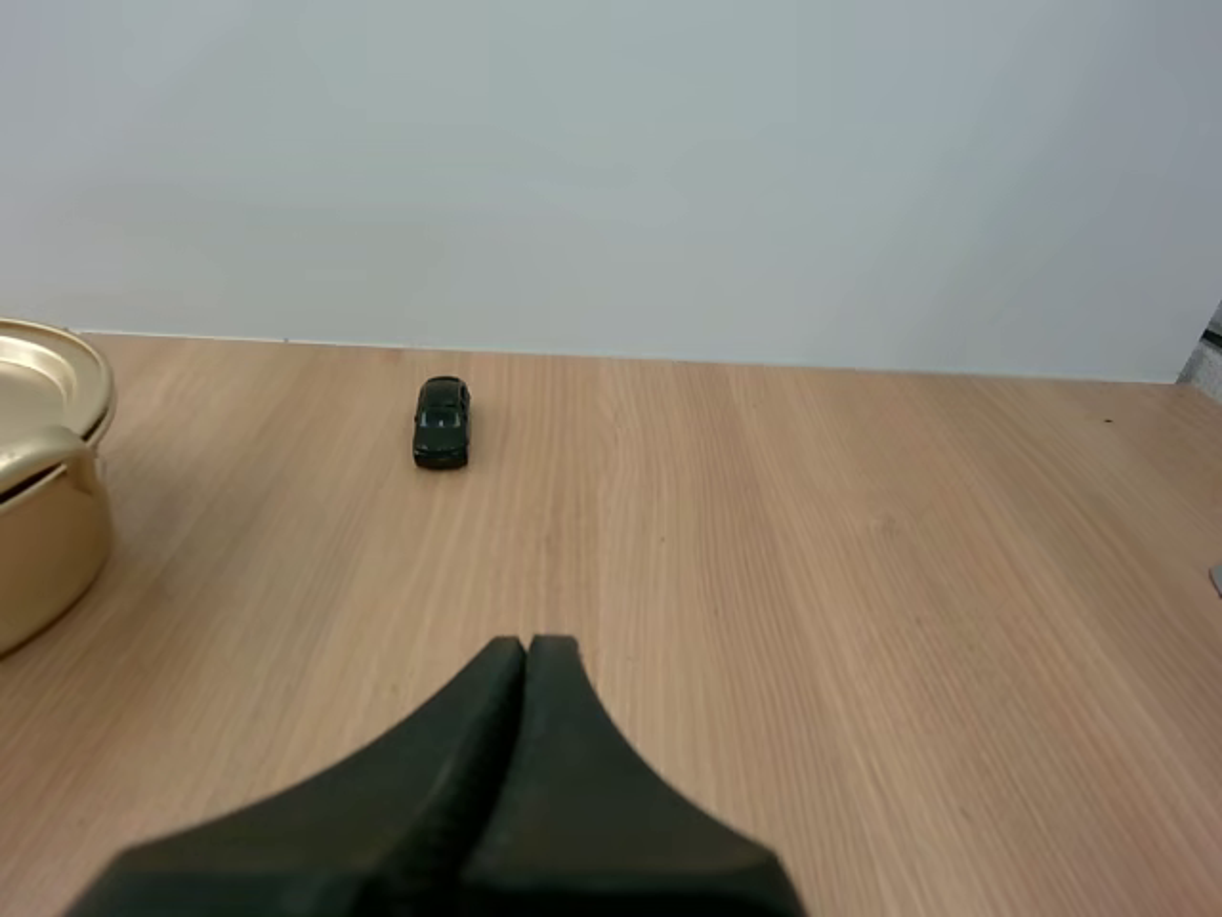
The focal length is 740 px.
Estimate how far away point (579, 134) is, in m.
0.41
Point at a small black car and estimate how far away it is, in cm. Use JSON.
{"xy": [443, 405], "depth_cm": 38.6}
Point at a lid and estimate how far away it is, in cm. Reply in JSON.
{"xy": [58, 383], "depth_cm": 29.1}
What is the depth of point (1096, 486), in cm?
40.1
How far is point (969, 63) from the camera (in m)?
0.39
